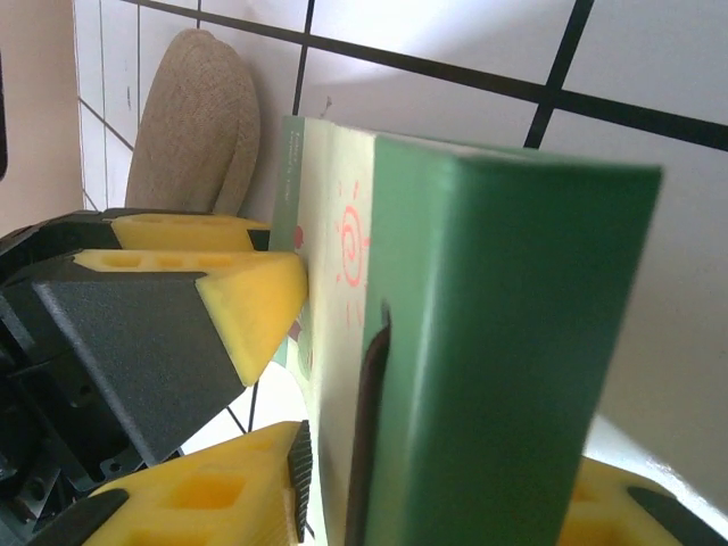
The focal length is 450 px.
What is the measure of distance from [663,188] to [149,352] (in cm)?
11.8

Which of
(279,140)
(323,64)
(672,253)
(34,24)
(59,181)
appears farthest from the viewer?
(59,181)

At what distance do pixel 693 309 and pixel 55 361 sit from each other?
14.0 cm

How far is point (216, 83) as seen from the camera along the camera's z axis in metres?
0.162

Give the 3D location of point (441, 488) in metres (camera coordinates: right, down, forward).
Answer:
(0.008, 0.022, 0.047)

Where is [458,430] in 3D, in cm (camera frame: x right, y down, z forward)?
(1.0, 1.6, 4.6)

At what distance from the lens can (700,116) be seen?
78 mm

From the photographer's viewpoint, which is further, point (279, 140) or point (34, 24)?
point (34, 24)

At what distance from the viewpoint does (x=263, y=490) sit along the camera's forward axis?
0.208 ft

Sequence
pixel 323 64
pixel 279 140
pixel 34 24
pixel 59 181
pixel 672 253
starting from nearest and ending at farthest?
pixel 672 253, pixel 323 64, pixel 279 140, pixel 34 24, pixel 59 181

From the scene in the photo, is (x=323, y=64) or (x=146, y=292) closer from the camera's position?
(x=146, y=292)

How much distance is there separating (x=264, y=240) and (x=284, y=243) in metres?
0.014

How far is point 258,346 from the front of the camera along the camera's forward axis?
126mm

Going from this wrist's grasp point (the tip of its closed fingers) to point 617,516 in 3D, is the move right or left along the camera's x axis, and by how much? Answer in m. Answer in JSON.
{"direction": "right", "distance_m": 0.030}

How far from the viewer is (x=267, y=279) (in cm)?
12.6

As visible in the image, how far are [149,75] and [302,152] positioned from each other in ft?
0.683

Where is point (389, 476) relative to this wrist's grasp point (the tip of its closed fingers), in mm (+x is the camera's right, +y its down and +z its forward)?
(1, -11, -41)

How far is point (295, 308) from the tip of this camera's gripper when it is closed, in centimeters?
5.6

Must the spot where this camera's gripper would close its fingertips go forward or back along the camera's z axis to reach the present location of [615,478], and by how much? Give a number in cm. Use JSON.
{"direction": "back", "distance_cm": 2.9}

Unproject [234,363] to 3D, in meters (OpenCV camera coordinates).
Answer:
(-0.035, 0.023, 0.122)

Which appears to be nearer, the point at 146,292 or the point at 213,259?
the point at 146,292

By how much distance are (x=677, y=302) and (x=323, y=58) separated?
0.130m

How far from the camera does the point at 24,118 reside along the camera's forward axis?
1.532ft

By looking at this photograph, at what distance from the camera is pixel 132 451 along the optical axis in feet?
0.402

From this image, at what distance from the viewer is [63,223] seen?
151 mm

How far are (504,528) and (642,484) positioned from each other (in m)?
0.028

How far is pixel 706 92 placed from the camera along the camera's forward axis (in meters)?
0.077
